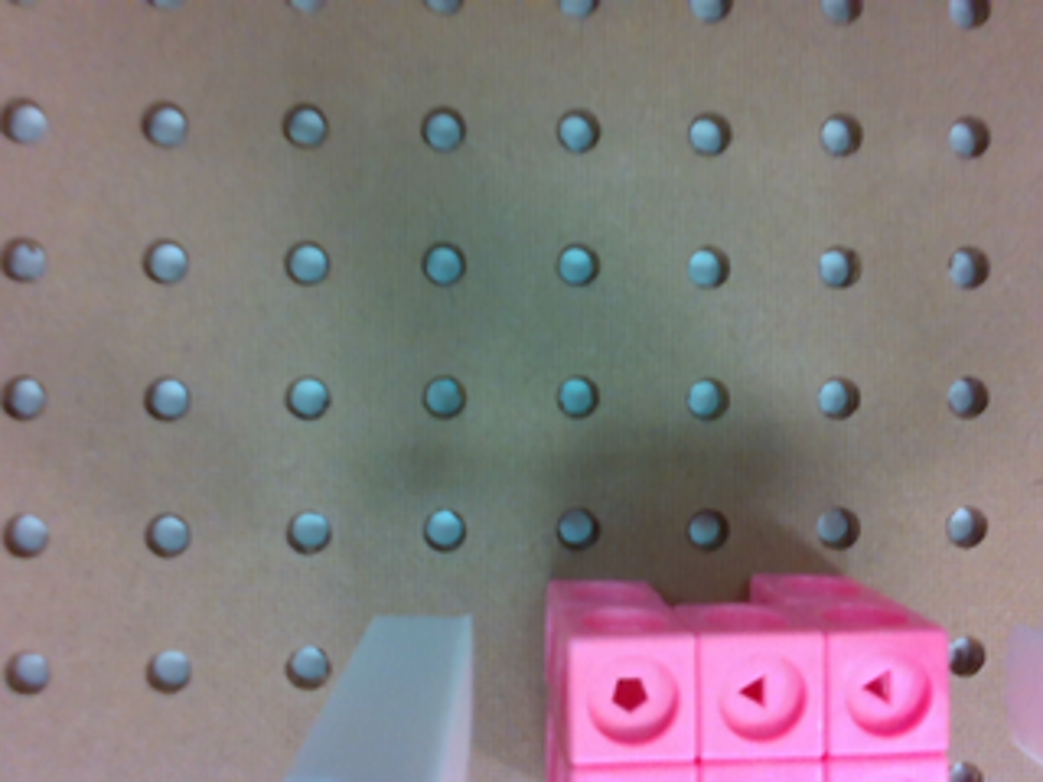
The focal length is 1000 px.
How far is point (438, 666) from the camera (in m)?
0.124
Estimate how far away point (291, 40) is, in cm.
17.6
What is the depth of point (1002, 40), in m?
0.185
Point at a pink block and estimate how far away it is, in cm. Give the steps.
Pixel: (761, 656)
Edge pixels: (699, 680), (822, 680)
Apparent size = 822 - 699 = 123 px
Actual size ≈ 1.8 cm
Distance = focal length × actual size / apparent size = 1000 × 1.8 / 123 = 14.6 cm
